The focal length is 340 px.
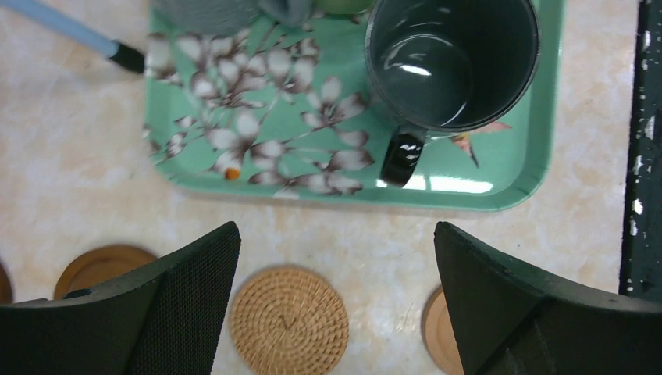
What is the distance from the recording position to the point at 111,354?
0.210 ft

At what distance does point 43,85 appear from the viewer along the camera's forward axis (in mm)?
284

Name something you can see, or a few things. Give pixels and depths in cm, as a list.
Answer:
- woven coaster (290, 318): 27.2 cm

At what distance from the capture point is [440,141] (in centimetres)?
26.2

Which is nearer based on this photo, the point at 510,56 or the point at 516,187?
the point at 510,56

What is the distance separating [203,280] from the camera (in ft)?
0.35

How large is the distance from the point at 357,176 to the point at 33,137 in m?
0.28

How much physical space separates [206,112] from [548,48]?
0.27 meters

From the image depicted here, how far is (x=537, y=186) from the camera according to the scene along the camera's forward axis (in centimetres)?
24.2

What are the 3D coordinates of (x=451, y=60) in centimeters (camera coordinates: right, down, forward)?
(8.6, -9.5, 25.0)

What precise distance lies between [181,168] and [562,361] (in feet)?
0.90

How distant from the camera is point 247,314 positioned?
10.82 inches

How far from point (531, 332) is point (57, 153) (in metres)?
0.36

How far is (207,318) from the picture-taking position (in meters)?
0.11

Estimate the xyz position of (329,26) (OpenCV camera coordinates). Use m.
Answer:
(-0.006, -0.126, 0.262)

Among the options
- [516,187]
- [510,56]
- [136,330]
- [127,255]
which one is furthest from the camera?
[127,255]

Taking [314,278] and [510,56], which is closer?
[510,56]

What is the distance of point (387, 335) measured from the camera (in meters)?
0.27
